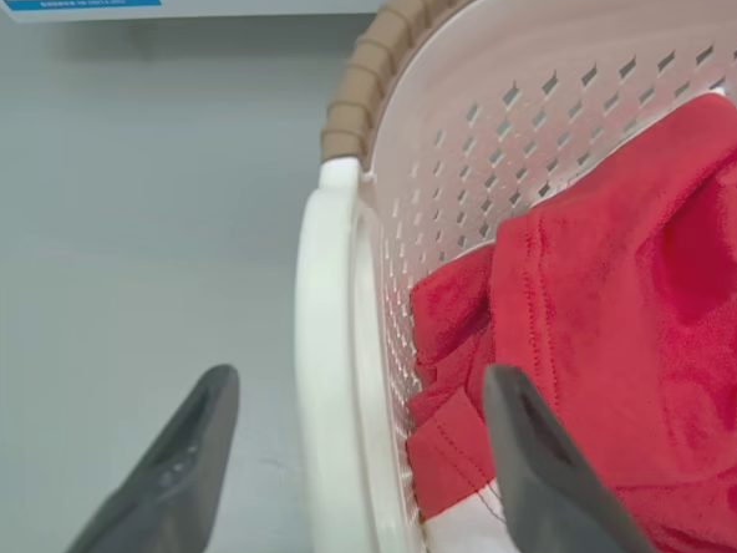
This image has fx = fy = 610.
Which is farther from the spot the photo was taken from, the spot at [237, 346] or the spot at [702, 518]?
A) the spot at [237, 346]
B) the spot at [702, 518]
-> A)
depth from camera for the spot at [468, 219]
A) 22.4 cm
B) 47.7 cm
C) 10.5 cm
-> A)
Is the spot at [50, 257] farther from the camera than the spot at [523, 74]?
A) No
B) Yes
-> B)
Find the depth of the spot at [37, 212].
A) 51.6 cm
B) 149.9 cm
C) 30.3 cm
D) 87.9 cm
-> C)
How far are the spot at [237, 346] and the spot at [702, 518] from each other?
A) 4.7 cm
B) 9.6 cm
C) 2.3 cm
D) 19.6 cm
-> D)
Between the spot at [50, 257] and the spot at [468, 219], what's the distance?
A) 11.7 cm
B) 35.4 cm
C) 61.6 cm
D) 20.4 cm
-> D)
